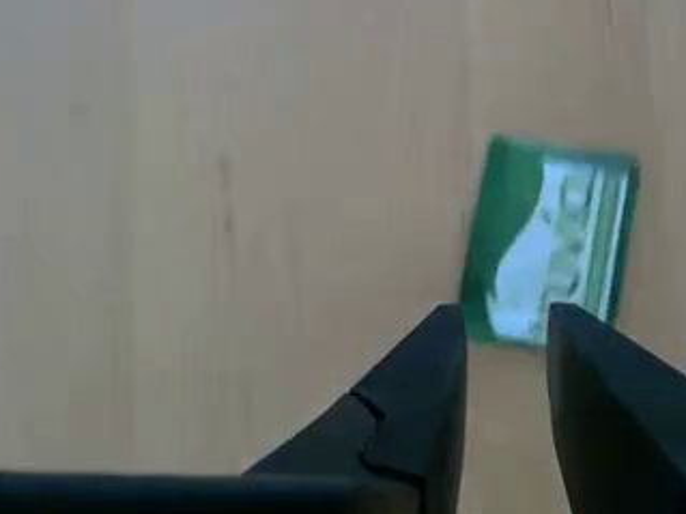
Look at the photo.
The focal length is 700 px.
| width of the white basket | no white basket visible |
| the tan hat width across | can't see any tan hat |
| the green packet span across | 39 mm |
